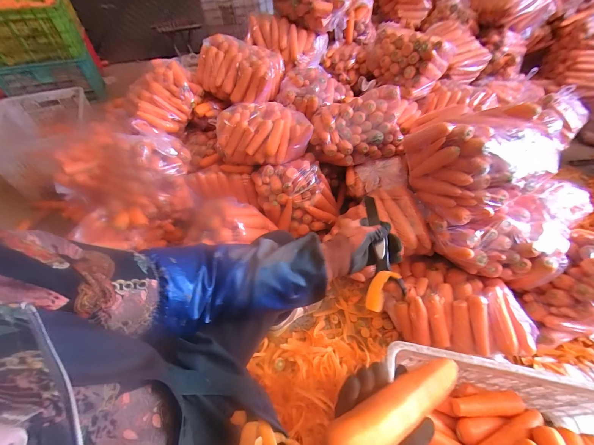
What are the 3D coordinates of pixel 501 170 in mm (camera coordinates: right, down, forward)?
(486, -125, 616)

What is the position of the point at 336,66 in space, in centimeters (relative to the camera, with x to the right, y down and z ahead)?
(19.3, -76.5, 127.0)

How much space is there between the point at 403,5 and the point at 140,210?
1.691m

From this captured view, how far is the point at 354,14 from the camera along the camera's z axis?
3.982 ft

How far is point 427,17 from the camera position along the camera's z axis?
4.845 ft

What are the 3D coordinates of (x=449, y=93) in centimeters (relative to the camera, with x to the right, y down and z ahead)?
(72.2, -60.9, 122.4)

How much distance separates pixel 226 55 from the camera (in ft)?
3.521

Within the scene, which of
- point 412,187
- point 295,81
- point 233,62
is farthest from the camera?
point 295,81

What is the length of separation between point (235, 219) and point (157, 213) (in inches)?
13.57

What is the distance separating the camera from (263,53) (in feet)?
3.623

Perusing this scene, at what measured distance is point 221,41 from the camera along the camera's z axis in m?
1.084

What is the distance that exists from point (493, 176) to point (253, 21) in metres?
1.358

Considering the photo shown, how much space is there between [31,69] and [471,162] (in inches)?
88.85

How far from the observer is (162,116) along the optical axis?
1067 millimetres

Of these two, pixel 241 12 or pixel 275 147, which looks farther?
pixel 241 12

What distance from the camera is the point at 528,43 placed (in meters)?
1.434

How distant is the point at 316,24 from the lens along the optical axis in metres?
1.167

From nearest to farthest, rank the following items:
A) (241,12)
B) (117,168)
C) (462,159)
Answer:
1. (462,159)
2. (117,168)
3. (241,12)

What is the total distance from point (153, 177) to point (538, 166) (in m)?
1.132

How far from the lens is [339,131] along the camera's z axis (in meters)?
1.021

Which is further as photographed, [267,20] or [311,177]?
[267,20]

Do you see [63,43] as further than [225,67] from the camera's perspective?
Yes

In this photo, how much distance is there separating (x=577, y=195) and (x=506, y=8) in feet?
3.271
